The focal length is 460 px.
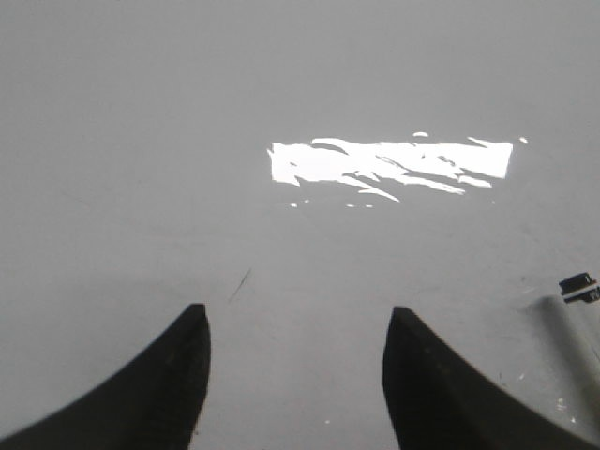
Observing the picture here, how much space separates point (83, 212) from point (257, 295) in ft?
0.29

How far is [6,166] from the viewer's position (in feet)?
0.70

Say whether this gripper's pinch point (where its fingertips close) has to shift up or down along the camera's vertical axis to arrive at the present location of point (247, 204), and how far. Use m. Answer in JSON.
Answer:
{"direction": "up", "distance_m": 0.034}

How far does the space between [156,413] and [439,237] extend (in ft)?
0.58

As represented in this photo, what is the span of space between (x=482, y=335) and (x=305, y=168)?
0.11m

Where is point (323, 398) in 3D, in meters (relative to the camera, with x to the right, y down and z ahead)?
(0.010, 0.082, 0.197)

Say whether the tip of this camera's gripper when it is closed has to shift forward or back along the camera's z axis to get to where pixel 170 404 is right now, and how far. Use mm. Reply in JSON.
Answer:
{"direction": "back", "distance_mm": 35}

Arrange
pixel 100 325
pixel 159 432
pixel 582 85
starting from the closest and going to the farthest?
pixel 159 432 < pixel 100 325 < pixel 582 85

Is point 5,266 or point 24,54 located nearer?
point 5,266

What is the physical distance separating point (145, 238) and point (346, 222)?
0.307ft

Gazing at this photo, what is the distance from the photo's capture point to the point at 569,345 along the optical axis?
21.3 centimetres

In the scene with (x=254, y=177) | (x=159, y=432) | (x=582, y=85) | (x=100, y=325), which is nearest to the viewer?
(x=159, y=432)

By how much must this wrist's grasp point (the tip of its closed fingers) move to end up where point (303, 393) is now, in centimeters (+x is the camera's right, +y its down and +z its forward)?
(0.2, 4.6, 8.1)

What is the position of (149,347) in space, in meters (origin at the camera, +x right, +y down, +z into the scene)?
(-0.029, 0.027, 0.090)

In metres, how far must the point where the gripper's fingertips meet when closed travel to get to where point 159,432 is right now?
0.05

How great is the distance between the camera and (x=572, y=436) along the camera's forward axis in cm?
6.4

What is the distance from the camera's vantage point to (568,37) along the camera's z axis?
0.27m

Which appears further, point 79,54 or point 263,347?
point 79,54

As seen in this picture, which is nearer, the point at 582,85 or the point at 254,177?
the point at 254,177

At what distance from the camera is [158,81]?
23.4cm

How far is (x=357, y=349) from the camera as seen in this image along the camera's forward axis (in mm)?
205

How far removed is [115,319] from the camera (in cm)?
20.0

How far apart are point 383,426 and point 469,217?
105 millimetres

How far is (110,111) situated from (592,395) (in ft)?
0.85

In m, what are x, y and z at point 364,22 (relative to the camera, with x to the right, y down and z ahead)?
(0.035, -0.101, 0.255)

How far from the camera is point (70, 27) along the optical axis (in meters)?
0.23

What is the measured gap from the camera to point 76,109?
0.22m
